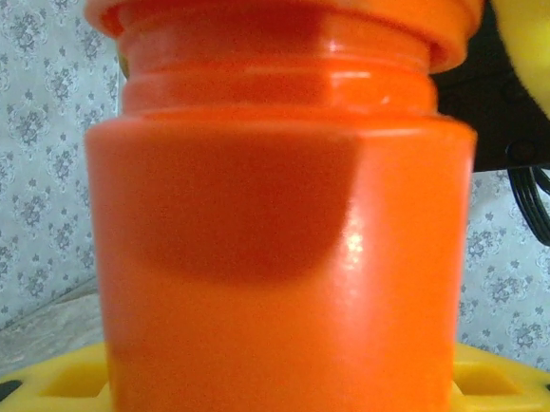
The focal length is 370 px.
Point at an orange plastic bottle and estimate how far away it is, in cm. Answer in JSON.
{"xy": [280, 172], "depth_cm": 4.1}
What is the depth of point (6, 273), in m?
0.562
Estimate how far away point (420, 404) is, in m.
0.052
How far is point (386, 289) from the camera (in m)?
0.046
